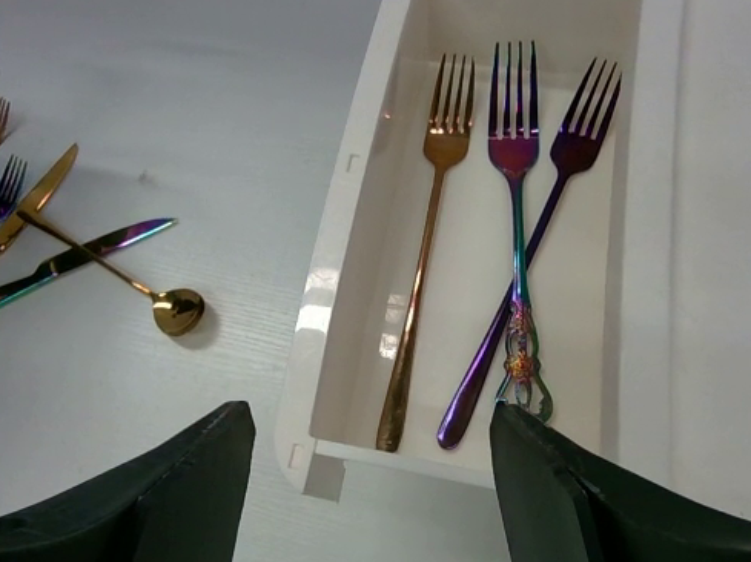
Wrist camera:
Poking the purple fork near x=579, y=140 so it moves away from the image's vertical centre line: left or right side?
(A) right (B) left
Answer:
B
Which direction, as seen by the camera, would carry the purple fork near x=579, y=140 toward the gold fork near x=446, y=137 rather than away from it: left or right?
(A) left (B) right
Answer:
A
